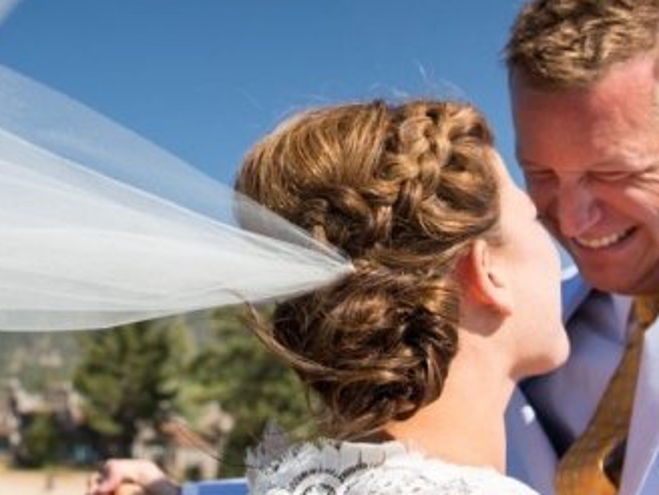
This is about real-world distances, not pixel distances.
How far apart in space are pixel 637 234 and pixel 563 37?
2.07 ft

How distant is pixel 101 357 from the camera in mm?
52647

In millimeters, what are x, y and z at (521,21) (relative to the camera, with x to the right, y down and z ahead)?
(614, -733, 3245)

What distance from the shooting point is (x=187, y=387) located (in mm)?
56146

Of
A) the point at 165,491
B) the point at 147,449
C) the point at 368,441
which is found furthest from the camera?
the point at 147,449

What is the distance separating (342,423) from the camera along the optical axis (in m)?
1.94

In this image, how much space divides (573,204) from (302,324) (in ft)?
4.47

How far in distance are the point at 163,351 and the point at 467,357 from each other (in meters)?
54.9

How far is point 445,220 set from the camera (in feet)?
6.43

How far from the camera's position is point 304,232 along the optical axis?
2021 millimetres

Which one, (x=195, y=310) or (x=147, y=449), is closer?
(x=195, y=310)

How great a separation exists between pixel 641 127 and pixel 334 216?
4.51ft

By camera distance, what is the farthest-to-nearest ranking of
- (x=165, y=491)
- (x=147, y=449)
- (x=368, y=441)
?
(x=147, y=449) > (x=165, y=491) > (x=368, y=441)

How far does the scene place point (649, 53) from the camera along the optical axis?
306 cm

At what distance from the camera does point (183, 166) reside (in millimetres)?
2182

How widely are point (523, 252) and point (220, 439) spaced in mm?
49773

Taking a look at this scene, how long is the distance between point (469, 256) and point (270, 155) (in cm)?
46

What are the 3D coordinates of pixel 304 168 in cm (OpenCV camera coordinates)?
(-5, -17, 205)

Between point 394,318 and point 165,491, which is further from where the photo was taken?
point 165,491

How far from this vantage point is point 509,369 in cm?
210

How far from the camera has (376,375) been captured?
1893 millimetres

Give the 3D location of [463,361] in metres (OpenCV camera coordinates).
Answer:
(0.26, 0.22, 2.02)

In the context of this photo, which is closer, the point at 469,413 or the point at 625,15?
the point at 469,413
